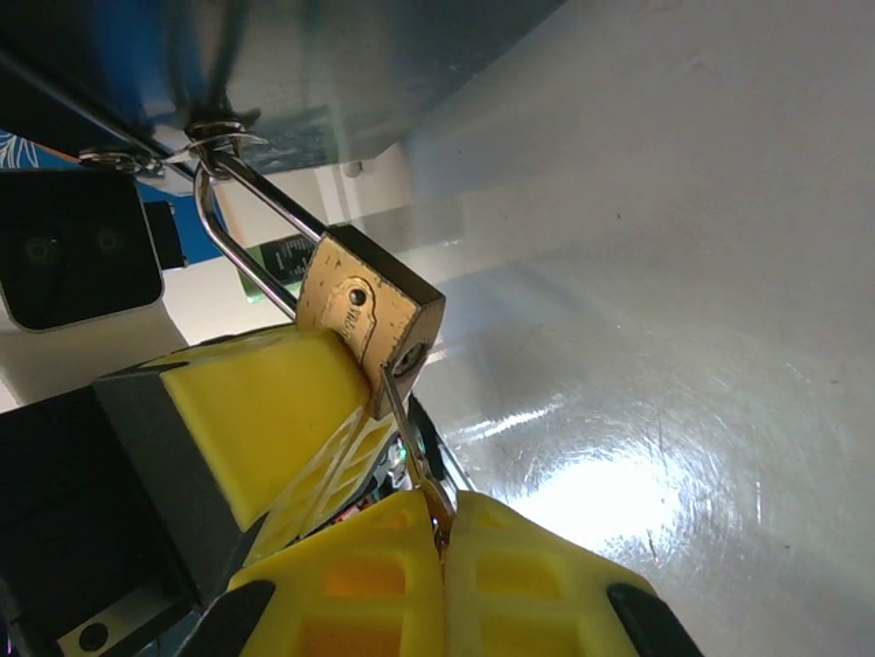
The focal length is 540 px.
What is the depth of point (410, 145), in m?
0.225
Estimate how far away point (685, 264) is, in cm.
9.0
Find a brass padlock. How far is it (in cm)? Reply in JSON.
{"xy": [360, 293], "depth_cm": 10.3}
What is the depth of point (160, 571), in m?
0.138
